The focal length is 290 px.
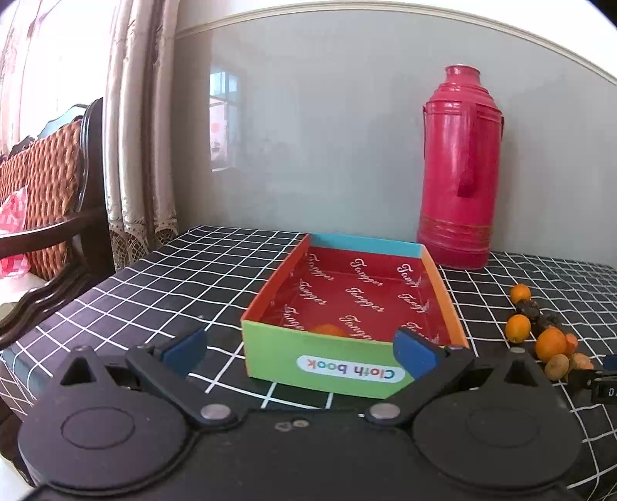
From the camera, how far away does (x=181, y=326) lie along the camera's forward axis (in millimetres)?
290

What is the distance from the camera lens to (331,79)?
1.762 ft

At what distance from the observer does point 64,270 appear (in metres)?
0.585

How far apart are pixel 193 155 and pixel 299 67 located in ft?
1.136

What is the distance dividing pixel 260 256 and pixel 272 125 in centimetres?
32.0

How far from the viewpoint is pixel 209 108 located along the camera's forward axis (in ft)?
2.042

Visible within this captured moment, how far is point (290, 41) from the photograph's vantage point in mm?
523

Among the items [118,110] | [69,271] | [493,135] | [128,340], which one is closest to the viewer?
[128,340]

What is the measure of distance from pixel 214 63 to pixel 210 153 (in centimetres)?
24.5

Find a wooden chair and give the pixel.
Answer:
[50, 200]

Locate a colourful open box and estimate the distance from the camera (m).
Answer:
[270,358], 0.210 m

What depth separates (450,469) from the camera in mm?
37

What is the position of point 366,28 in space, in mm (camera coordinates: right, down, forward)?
(144, -517, 472)

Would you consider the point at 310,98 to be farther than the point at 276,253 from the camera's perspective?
Yes

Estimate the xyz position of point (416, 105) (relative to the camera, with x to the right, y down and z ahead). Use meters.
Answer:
(0.244, -0.330, 0.511)

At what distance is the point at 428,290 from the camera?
319 mm

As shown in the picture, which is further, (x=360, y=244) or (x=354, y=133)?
(x=354, y=133)

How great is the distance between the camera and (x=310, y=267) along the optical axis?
17.02 inches

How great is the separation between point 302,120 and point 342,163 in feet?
0.434
